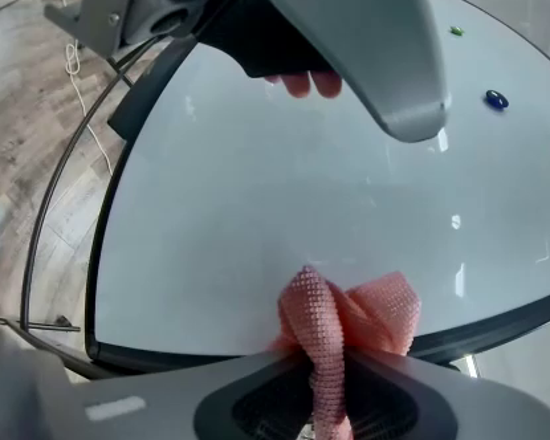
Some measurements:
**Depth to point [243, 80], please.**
26.0 cm from the camera.

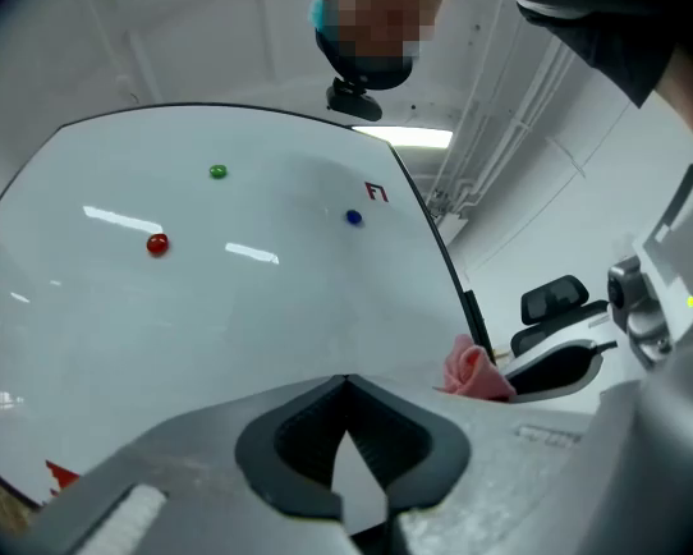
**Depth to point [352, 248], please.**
30.7 cm from the camera.

